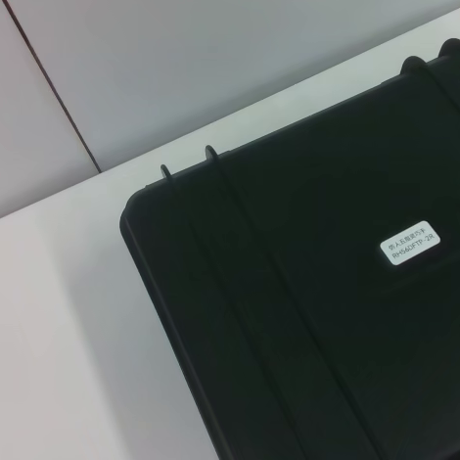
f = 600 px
the label near (409, 244) span across ... 1.5 cm.
camera depth of the label near (409, 244) ... 32.0 cm.
the label near (409, 244) estimated length ... 3.0 cm.
